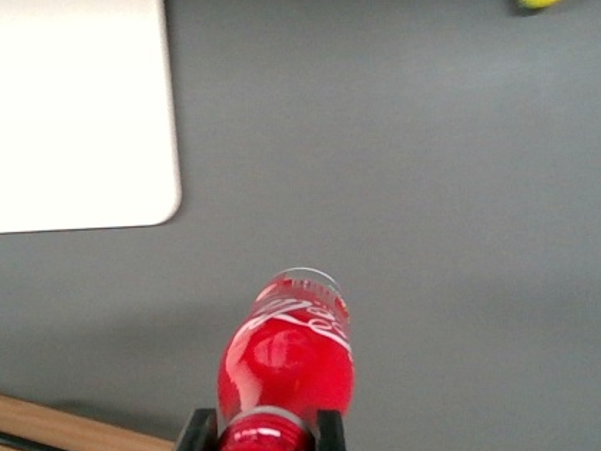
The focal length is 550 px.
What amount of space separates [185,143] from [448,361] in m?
0.375

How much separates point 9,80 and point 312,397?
0.545 m

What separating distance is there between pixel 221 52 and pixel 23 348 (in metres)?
0.400

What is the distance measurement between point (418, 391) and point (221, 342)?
0.231 metres

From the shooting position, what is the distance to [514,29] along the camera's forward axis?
1.857ft

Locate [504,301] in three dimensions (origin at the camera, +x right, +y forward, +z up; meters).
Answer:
(0.224, 0.605, -0.084)

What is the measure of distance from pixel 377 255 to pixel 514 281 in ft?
0.503

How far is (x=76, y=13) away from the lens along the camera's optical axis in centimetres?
56.3

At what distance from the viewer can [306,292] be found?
0.232 metres

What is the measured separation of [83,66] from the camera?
571mm

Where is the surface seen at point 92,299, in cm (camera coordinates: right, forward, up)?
(-23.3, 61.1, -8.4)

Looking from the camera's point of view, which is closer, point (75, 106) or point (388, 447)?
point (75, 106)

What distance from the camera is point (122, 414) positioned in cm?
63.0

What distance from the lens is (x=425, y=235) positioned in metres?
0.596

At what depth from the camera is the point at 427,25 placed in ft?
1.857

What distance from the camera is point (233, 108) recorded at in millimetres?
579

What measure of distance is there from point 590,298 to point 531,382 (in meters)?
0.114

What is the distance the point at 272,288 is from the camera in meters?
0.249

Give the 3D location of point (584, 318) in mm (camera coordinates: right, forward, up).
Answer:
(314, 607, -103)

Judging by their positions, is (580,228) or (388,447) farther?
(388,447)

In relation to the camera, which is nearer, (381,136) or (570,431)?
(381,136)
